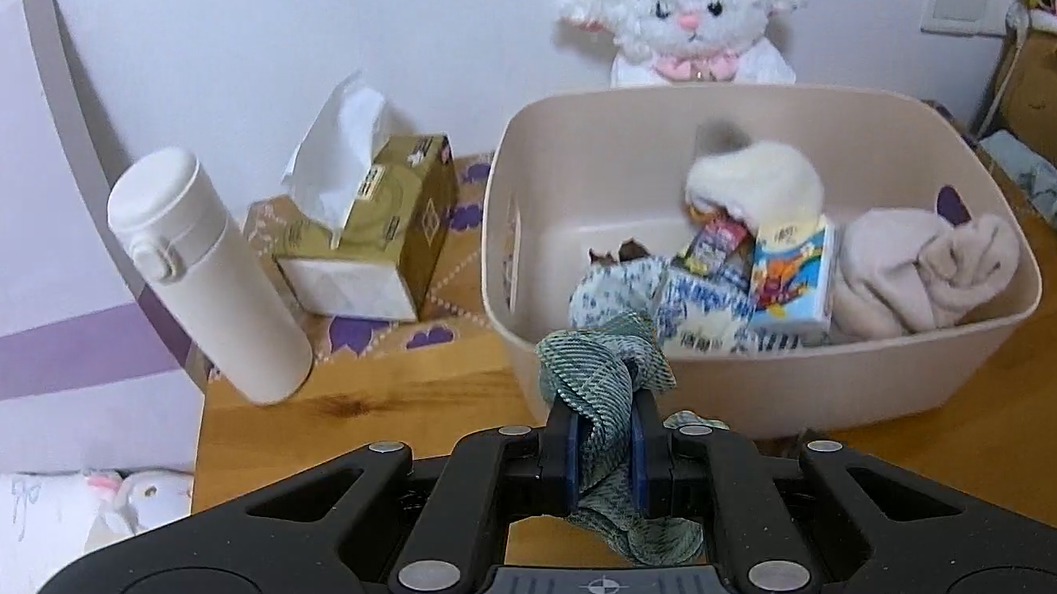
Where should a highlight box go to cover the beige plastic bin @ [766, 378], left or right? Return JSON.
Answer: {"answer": "right"}
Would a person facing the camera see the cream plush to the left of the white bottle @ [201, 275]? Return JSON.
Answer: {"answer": "yes"}
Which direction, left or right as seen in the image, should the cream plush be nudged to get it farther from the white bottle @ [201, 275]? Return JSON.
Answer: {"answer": "right"}
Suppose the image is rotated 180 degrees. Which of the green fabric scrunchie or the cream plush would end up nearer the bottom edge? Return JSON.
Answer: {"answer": "the cream plush"}
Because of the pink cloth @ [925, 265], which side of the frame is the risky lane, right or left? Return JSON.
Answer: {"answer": "right"}
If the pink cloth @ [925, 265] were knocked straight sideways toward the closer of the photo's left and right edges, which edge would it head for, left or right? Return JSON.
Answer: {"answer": "right"}
